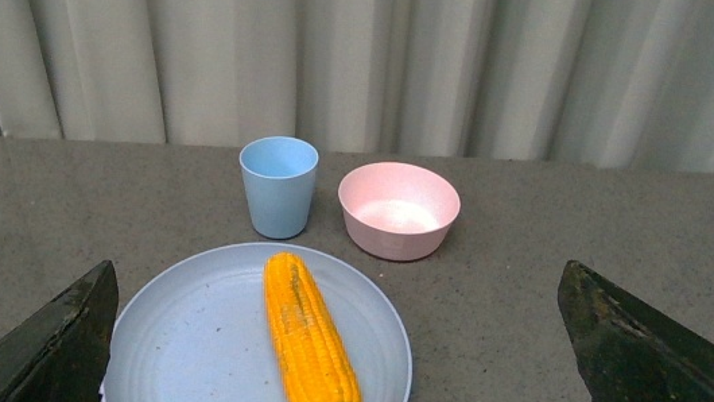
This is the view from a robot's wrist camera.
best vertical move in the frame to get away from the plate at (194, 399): up
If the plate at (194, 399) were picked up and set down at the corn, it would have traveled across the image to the right.
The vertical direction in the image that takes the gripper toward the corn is down.
